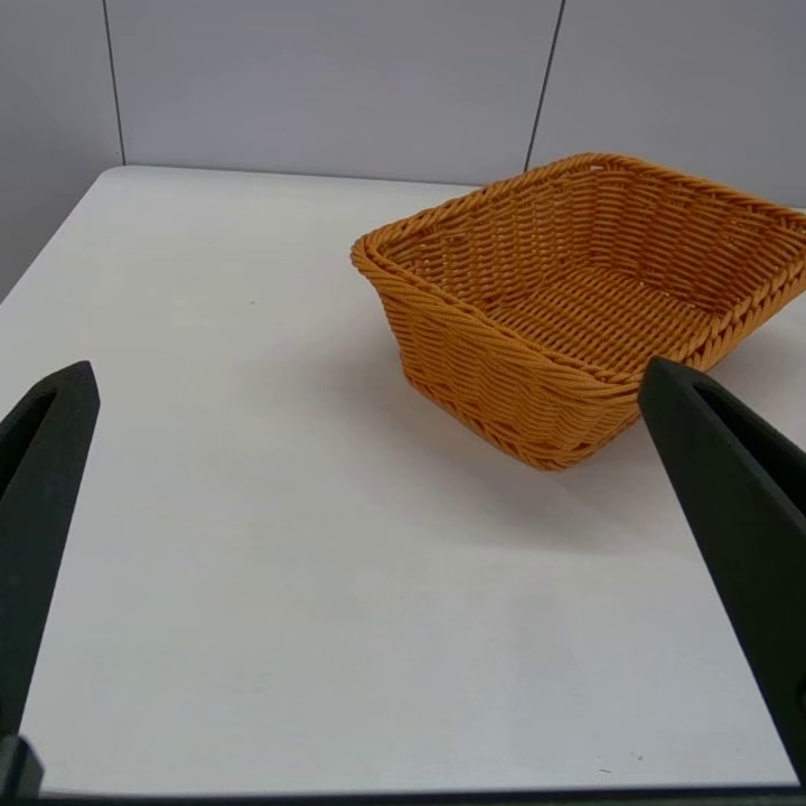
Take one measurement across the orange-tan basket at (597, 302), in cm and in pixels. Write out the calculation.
Actual size ≈ 27.2 cm
Opposite edges: (407, 378), (780, 205)
Size in pixels = √((780 - 407)² + (378 - 205)²) = 411 px
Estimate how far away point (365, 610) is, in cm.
32.6
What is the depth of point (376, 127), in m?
0.683
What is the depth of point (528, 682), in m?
0.303
